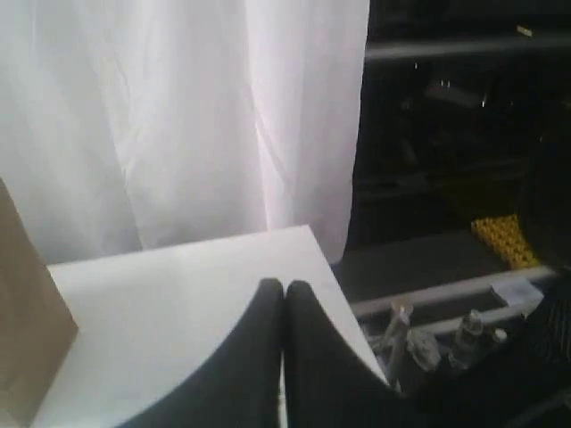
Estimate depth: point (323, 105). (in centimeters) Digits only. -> 75
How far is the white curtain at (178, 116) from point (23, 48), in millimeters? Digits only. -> 227
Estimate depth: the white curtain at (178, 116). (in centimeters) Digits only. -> 71
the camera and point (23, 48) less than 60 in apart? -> yep
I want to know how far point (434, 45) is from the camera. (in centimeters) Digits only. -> 130
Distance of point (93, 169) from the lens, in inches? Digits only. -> 29
